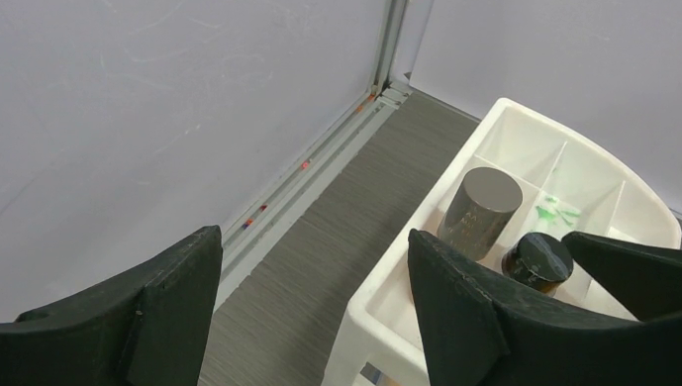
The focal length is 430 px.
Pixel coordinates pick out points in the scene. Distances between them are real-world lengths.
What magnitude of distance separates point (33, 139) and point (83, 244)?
125mm

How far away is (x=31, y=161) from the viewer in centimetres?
28.9

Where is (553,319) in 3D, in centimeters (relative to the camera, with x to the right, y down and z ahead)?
(3.5, 2.1, 7.2)

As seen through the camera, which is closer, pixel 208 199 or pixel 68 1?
pixel 68 1

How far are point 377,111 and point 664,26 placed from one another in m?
0.408

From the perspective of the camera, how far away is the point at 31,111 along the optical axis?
0.889 feet

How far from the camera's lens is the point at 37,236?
32.5 cm

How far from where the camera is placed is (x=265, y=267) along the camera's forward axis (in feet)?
1.717

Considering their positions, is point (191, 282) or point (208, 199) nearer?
point (191, 282)

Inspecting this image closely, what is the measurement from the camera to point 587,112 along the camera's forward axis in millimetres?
655

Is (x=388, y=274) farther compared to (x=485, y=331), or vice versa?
(x=388, y=274)

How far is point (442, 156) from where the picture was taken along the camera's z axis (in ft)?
2.213

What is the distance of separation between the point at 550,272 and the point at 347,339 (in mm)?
114

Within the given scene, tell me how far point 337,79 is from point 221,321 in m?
0.393

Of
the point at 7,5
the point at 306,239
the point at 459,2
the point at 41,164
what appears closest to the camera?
the point at 7,5

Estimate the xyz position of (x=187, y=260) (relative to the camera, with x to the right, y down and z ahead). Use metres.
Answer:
(-0.040, 0.018, 0.110)

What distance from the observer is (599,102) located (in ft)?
2.088

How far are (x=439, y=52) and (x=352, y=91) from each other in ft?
0.521

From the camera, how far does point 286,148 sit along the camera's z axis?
0.634 m

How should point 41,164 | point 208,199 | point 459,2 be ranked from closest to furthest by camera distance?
point 41,164
point 208,199
point 459,2

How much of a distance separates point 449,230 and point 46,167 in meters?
0.286

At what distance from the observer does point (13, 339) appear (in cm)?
4.7

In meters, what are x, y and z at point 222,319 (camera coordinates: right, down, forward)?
(-0.135, 0.142, 0.478)
